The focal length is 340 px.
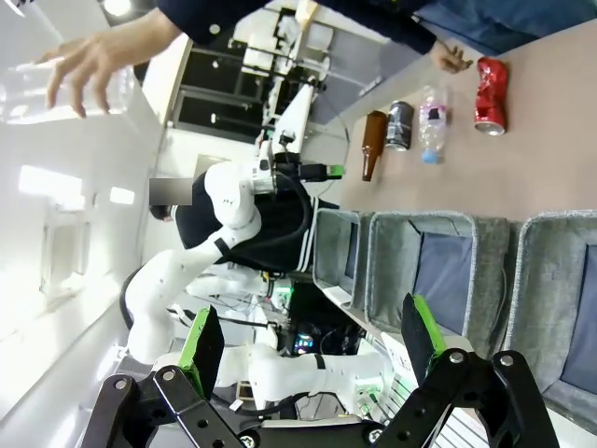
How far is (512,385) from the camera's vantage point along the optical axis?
81 mm

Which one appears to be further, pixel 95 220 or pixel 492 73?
pixel 95 220

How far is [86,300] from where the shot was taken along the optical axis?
317.2 cm

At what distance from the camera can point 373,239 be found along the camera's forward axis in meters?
0.648

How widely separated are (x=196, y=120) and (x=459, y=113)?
18.879 ft

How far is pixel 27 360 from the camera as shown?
1.949 metres

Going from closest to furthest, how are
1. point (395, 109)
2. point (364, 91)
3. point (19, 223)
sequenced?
point (395, 109), point (19, 223), point (364, 91)

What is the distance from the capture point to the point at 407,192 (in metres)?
0.745

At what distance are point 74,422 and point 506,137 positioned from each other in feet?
14.134

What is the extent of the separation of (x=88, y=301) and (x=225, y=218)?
10.988 feet

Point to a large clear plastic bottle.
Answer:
[28,90]

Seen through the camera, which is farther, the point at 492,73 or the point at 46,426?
the point at 46,426

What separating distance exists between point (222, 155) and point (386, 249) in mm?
5586

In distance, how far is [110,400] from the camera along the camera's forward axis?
0.271 ft

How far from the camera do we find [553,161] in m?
0.369

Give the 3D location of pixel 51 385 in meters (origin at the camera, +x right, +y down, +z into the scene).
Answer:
(-2.336, 1.470, 2.370)

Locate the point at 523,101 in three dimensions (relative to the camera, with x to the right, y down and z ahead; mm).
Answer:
(352, -202, 425)

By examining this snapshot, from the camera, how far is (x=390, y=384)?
34.48 inches
